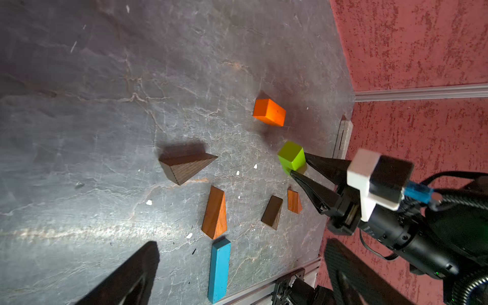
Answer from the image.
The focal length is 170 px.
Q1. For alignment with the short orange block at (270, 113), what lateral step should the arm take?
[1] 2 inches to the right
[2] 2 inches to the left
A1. 1

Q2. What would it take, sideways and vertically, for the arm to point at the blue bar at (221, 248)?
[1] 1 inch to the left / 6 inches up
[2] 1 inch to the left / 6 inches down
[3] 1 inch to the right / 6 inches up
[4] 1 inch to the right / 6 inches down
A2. 2

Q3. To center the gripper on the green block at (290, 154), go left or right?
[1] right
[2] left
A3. 1

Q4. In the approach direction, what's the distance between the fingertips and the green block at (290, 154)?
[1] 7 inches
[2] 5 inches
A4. 1

